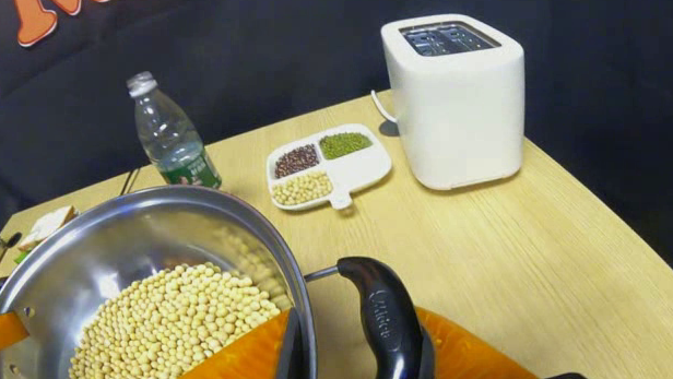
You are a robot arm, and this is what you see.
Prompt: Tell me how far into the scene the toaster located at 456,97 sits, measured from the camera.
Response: 29.2 cm

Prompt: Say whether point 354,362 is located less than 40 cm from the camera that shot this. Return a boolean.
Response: true

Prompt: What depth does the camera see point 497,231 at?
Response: 30.3 cm

